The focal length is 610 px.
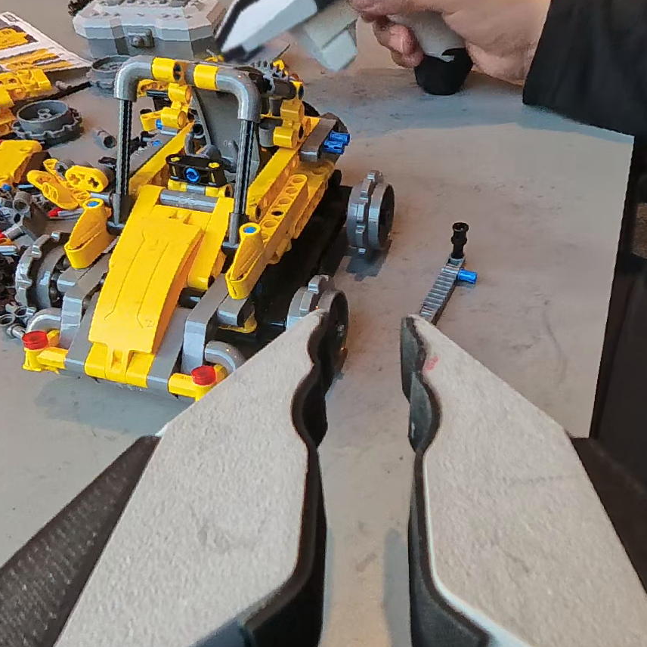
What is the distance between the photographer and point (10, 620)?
0.068m

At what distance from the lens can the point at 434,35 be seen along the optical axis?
0.409 m

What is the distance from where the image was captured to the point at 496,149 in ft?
1.228

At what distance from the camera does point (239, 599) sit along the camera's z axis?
0.069 m

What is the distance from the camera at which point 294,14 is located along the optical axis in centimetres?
36.1

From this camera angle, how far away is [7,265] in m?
0.302

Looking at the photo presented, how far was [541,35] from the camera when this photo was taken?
38.2 centimetres

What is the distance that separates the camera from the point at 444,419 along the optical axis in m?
0.096

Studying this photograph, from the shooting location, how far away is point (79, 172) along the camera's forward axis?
0.793 ft
